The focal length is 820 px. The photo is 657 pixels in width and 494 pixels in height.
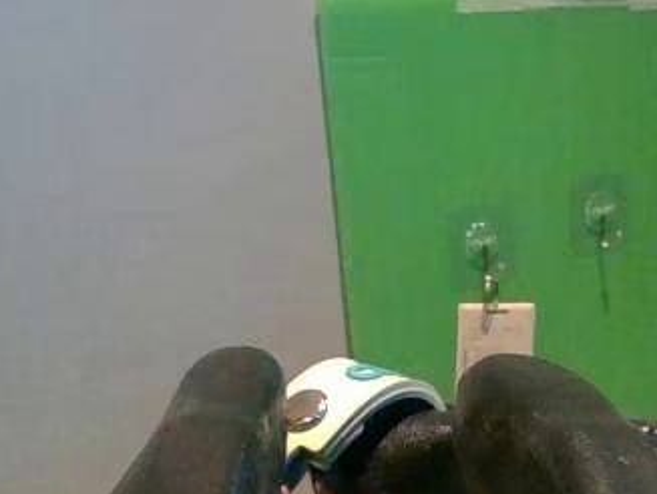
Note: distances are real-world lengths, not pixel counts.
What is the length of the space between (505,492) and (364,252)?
0.39 m

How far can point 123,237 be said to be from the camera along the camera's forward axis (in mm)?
416

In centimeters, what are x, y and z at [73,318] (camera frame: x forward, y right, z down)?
(41.0, -12.9, 3.6)

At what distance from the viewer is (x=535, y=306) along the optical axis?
1.694 feet

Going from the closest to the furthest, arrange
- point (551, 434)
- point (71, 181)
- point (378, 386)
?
point (551, 434) < point (378, 386) < point (71, 181)

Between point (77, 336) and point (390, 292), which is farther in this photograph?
point (390, 292)

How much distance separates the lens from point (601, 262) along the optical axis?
53.9cm

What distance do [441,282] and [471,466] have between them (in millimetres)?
398

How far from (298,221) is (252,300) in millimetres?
50

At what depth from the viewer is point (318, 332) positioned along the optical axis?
0.46 metres

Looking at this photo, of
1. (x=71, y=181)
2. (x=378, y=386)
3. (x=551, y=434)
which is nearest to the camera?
(x=551, y=434)

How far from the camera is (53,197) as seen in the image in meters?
0.40

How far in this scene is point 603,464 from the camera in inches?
2.76

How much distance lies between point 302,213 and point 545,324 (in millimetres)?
182

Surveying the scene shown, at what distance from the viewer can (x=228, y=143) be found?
0.43 m

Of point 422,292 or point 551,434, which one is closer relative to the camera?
point 551,434

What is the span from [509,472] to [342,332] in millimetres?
387

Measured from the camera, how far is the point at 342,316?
46.6 centimetres

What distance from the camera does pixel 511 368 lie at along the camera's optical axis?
93 mm

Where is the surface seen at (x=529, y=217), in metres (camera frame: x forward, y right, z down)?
(0.512, 0.124, -0.017)

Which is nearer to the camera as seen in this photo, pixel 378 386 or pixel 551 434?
pixel 551 434

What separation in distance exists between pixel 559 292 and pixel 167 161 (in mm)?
263

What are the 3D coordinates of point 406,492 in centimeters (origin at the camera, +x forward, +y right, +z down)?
(12.1, 1.2, 3.7)
